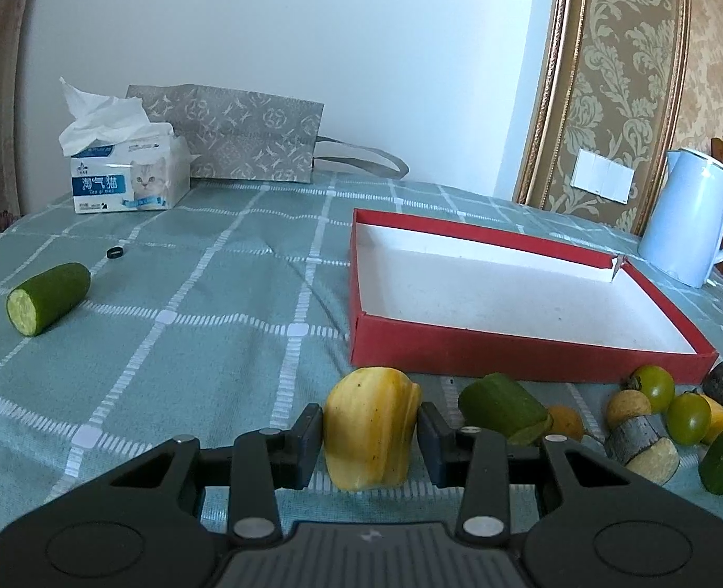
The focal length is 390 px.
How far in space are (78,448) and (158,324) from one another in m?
0.102

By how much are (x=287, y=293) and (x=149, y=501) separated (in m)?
0.216

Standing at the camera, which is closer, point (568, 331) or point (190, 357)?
point (190, 357)

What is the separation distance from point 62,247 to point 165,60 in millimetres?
615

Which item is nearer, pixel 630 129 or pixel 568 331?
pixel 568 331

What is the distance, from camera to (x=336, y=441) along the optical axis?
0.424ft

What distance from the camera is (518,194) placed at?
74.9 centimetres

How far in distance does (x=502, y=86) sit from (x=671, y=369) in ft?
2.363

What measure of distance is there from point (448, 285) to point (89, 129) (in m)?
0.419

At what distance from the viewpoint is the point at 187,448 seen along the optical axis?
8.4 centimetres

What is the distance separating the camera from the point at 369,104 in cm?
74.5

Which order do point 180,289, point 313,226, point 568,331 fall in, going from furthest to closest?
point 313,226 > point 568,331 > point 180,289

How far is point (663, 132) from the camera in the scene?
67.4cm

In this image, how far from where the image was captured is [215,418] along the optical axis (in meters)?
0.165

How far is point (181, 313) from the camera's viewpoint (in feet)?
0.763

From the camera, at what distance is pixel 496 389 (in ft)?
0.554

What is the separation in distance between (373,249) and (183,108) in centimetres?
34.1

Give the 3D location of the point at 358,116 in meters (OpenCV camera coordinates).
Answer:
(-0.008, -0.370, 0.757)

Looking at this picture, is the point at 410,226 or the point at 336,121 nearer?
the point at 410,226

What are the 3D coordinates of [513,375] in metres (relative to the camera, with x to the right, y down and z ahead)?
(0.090, 0.048, 0.217)

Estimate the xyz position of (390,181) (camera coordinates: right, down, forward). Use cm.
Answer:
(4.6, -18.4, 62.3)

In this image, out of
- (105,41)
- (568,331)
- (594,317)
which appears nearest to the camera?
(568,331)

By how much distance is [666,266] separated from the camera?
52.3 cm
